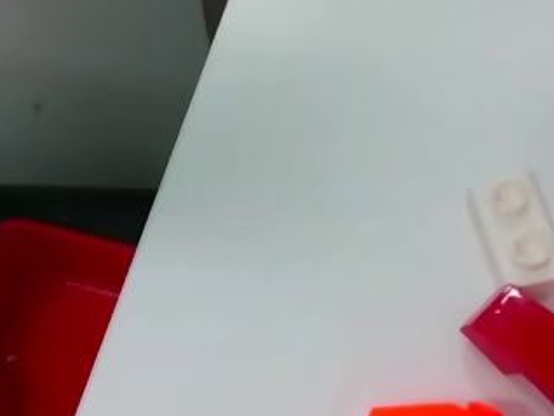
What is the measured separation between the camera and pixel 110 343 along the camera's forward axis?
0.278 meters

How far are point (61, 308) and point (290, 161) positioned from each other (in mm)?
576

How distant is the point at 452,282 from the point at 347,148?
0.048 meters

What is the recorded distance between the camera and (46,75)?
93.1 centimetres

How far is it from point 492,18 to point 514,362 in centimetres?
10.9

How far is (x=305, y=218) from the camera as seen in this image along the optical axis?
0.291 metres

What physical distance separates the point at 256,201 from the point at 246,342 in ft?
0.135

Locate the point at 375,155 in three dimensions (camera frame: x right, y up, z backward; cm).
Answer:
(2.7, 1.5, -29.8)

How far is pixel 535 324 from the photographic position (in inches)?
10.21

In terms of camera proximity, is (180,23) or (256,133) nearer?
(256,133)

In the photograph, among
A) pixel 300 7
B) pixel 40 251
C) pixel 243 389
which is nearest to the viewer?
pixel 243 389

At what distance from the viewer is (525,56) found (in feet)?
1.016

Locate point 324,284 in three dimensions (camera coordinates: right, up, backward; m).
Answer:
(0.012, -0.020, -0.281)

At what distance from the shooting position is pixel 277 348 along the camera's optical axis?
10.79 inches

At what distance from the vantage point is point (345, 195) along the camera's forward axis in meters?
0.293

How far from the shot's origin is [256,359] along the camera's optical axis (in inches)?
10.76

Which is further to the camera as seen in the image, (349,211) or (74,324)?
(74,324)
